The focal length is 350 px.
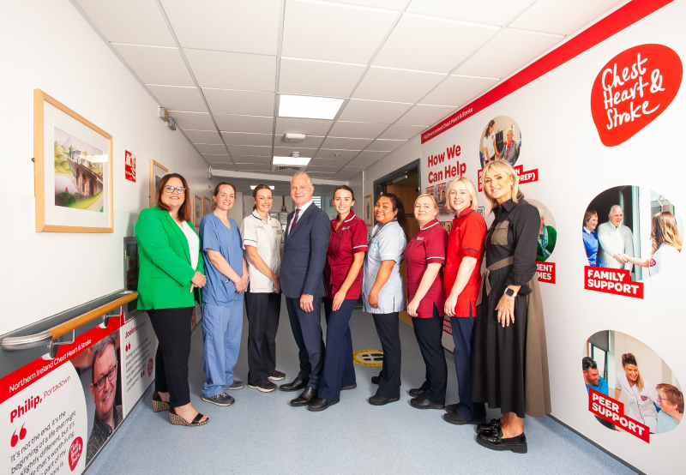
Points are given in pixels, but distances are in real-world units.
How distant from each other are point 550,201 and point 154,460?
9.74ft

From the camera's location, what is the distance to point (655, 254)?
5.88ft

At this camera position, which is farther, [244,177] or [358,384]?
[244,177]

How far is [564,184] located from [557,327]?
3.19 ft

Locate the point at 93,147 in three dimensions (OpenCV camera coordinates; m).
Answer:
(-1.48, -0.53, 2.08)

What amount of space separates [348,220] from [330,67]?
1251 mm

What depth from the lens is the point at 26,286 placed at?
148cm

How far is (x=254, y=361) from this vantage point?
289 cm

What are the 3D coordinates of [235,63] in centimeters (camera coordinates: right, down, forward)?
(-83, -134, 270)

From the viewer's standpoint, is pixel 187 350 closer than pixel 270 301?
Yes

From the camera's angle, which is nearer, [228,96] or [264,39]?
[264,39]

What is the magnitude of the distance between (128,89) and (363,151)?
360 centimetres

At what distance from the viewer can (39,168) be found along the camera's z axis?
61.2 inches

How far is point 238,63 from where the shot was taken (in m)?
2.69

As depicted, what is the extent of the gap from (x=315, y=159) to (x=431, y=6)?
14.4 ft

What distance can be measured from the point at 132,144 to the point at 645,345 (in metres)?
3.63

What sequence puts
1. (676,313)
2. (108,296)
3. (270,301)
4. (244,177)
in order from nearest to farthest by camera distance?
(676,313), (108,296), (270,301), (244,177)

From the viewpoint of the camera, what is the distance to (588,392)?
2.17 metres

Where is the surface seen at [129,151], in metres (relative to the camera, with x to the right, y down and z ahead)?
(-1.64, -0.66, 2.67)

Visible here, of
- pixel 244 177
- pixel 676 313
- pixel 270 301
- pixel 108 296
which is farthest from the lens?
pixel 244 177

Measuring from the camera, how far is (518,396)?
2.01 meters

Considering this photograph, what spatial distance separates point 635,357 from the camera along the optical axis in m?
1.89

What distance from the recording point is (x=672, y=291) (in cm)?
172
